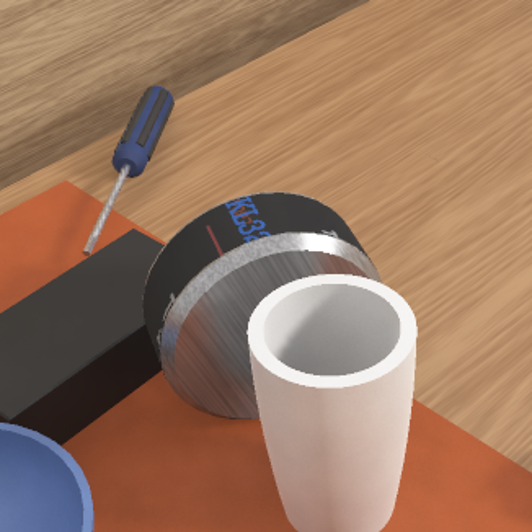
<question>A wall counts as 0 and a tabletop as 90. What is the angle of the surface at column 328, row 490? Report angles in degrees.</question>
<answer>6 deg</answer>
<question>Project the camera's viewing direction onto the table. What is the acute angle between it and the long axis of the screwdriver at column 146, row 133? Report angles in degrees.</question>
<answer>13 deg</answer>
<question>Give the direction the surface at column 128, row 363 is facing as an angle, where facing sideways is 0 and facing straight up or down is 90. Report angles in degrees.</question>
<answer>0 deg</answer>
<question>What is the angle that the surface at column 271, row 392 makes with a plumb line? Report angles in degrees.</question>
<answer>2 deg</answer>
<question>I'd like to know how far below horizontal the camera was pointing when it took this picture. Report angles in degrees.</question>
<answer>39 deg</answer>
